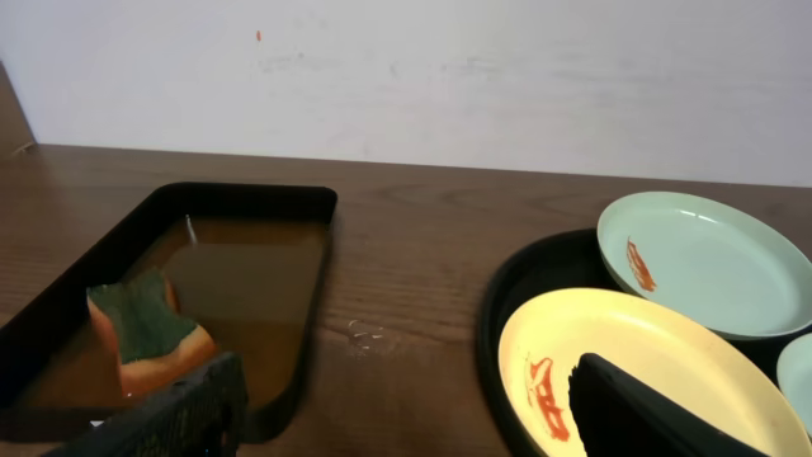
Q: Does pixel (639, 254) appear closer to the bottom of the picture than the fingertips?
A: No.
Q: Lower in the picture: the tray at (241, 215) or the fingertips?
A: The fingertips.
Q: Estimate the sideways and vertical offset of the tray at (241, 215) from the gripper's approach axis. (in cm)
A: Left 18.3 cm, down 11.1 cm.
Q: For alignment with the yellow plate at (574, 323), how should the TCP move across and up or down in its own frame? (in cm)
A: Right 13.4 cm, down 14.4 cm.
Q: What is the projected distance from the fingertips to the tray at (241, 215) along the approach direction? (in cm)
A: Approx. 33.8 cm.
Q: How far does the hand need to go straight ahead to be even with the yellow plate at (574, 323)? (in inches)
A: Approx. 7.8 in.
